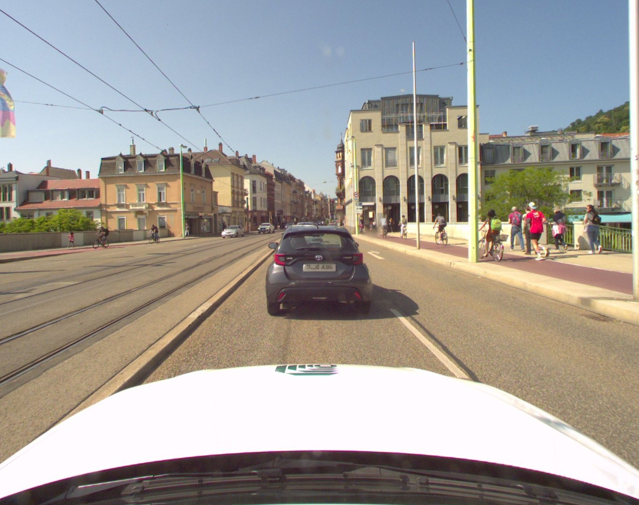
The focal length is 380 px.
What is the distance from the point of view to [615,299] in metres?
6.60

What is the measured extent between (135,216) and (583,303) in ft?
162

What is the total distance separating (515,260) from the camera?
12.4 meters

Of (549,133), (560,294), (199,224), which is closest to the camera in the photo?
(560,294)

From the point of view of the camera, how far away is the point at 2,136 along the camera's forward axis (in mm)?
17281

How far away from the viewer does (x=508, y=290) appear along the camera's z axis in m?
8.62

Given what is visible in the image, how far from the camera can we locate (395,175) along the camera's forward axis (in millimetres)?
44626

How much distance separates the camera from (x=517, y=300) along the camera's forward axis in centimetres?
755

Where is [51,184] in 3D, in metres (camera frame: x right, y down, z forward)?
(-38.55, -9.70, 51.57)

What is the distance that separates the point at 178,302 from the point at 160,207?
43992 millimetres

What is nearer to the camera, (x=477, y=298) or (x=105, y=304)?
(x=105, y=304)

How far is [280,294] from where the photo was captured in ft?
19.8

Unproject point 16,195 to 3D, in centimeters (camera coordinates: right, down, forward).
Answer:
(-4089, -758, 4830)

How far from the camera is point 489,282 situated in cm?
965

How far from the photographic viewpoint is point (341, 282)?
607cm

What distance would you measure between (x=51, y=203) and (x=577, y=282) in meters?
57.9

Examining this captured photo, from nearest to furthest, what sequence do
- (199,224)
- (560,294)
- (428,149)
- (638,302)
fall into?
(638,302)
(560,294)
(428,149)
(199,224)

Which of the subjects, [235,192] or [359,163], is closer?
[359,163]

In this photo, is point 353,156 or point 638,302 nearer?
point 638,302

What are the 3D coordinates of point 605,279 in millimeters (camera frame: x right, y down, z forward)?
(6054, 539, 8436)

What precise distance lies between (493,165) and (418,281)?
40.9 m

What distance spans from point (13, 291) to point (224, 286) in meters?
5.10

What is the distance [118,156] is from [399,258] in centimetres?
4390
